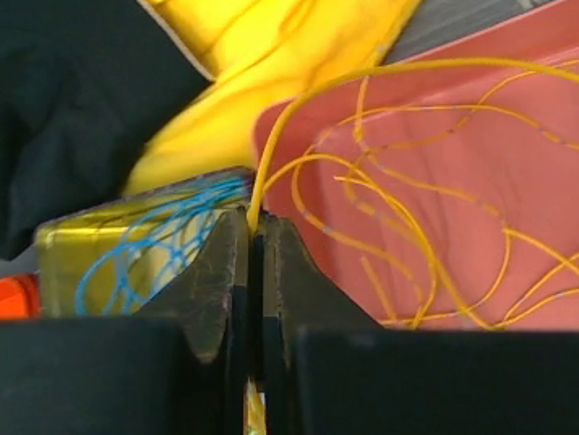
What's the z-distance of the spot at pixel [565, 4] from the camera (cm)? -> 23.9
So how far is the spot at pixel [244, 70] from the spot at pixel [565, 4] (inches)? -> 6.7
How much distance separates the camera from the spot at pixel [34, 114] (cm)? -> 41.8
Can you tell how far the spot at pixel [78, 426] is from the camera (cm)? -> 3.7
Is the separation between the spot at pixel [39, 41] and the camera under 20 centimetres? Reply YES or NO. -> NO
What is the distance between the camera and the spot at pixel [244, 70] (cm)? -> 34.9
